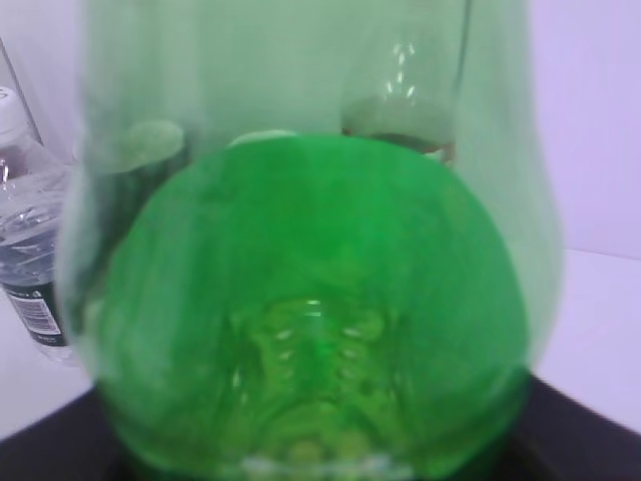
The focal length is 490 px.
<question>Give me the depth of the spot at pixel (580,60).</question>
<answer>The depth is 0.330 m.</answer>
<question>Checking: how far is the spot at pixel (59,47) from my camera right now?</question>
<answer>I'd say 0.438 m.</answer>
<question>Taking depth into account, what's the distance between the spot at pixel (59,47) and the spot at pixel (580,60)?</question>
<answer>roughly 0.421 m</answer>
<question>dist the spot at pixel (35,396) to the spot at pixel (67,127)?</question>
<answer>Roughly 0.275 m.</answer>
<question>Tell me which of the spot at pixel (67,127) and the spot at pixel (35,396) is more distant from the lens.</question>
<answer>The spot at pixel (67,127) is more distant.</answer>
